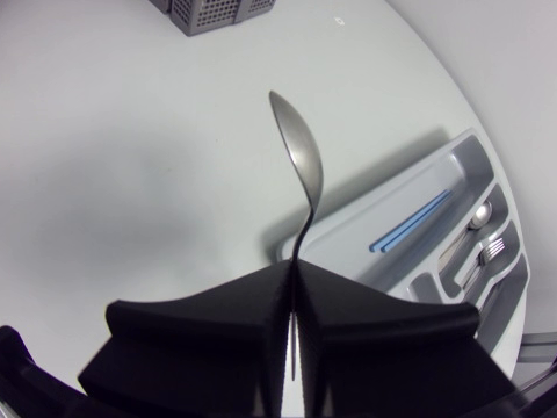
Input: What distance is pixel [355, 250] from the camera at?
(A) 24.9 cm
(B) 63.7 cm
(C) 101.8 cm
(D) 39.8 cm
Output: A
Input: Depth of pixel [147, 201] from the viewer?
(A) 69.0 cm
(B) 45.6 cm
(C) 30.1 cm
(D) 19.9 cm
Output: D
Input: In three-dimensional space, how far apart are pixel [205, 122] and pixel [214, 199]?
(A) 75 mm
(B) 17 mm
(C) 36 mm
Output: A
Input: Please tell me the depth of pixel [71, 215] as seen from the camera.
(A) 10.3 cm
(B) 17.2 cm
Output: B
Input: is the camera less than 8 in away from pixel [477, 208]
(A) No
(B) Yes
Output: A
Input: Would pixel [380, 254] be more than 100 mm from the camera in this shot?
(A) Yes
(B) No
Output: A
